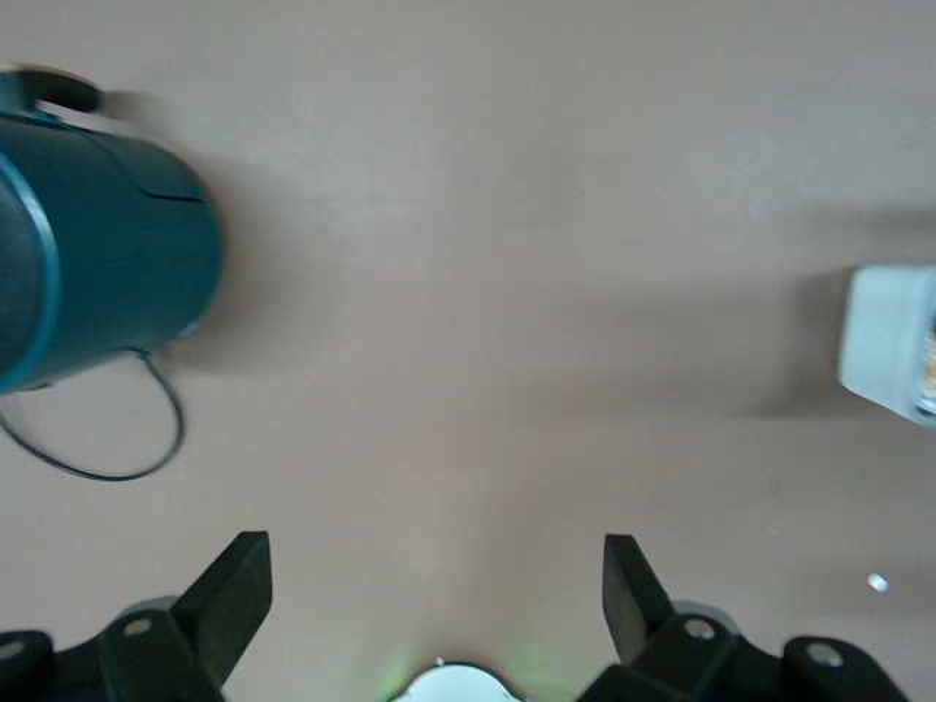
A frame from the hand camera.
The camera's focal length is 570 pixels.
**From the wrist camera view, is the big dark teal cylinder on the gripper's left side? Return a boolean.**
true

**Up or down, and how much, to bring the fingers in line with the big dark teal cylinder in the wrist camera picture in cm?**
up by 11.5 centimeters

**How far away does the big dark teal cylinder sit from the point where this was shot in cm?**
approx. 45.4 centimeters

